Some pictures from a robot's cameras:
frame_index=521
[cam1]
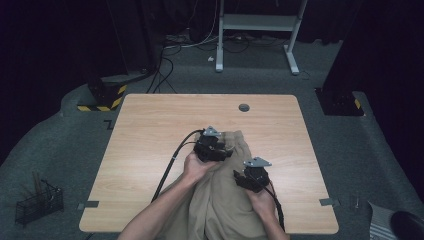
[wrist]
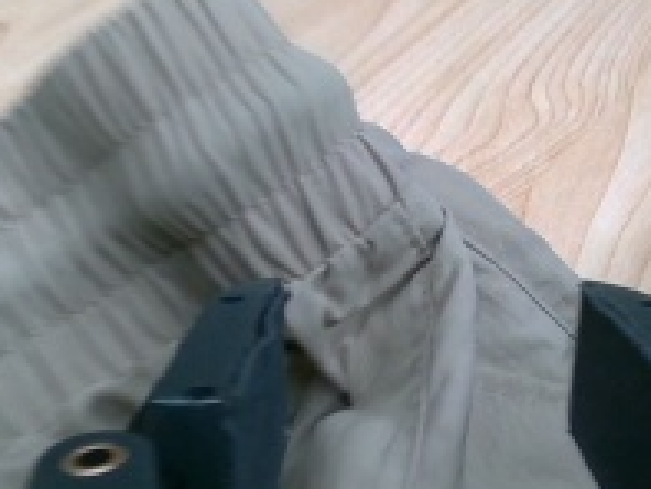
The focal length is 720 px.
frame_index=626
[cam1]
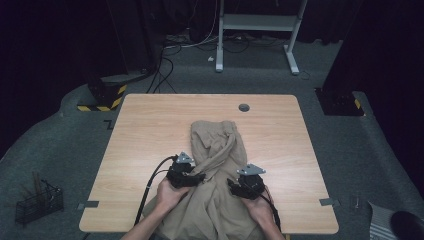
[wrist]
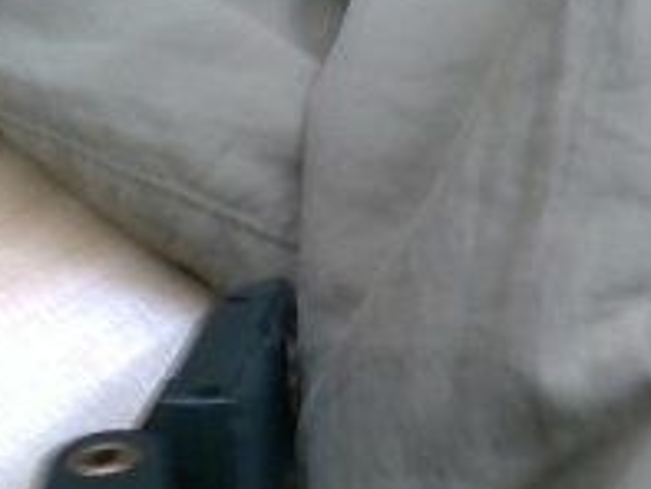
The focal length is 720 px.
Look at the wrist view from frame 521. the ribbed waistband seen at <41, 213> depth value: 19 cm
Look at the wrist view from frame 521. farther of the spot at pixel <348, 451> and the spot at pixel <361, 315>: the spot at pixel <361, 315>
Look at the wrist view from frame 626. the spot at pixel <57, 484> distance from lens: 6 cm
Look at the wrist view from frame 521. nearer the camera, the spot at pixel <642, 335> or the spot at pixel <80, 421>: the spot at pixel <642, 335>
